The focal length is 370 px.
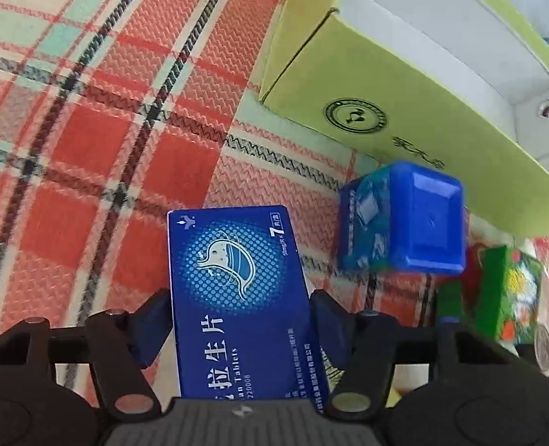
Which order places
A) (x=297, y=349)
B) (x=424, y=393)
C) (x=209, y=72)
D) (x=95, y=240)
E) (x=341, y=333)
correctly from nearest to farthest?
(x=424, y=393) → (x=341, y=333) → (x=297, y=349) → (x=95, y=240) → (x=209, y=72)

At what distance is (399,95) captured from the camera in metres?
0.16

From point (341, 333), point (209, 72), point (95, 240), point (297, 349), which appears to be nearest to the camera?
point (341, 333)

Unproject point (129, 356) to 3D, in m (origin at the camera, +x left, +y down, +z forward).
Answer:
(0.033, 0.031, 0.076)

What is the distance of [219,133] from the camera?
0.19 meters

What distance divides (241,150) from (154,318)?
109 mm

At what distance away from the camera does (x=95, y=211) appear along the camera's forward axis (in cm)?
16.2

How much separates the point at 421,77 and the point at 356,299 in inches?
5.07

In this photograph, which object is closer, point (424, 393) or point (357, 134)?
point (424, 393)

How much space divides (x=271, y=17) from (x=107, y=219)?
0.558 ft

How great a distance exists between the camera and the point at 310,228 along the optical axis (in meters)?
0.21

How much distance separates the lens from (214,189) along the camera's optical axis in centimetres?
18.7

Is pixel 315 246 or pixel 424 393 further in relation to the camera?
pixel 315 246

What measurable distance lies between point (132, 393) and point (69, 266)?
11.4cm

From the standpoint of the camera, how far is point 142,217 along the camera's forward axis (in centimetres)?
17.1

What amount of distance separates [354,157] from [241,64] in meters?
0.09

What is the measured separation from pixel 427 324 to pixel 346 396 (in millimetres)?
194

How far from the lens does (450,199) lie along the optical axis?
7.18 inches

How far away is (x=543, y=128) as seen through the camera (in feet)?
0.94

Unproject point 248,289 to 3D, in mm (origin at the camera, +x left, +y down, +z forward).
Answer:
(10, 26, 139)

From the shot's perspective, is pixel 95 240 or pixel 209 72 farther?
pixel 209 72

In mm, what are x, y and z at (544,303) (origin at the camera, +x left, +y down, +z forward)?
(-279, 85, 296)

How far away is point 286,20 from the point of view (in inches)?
7.99
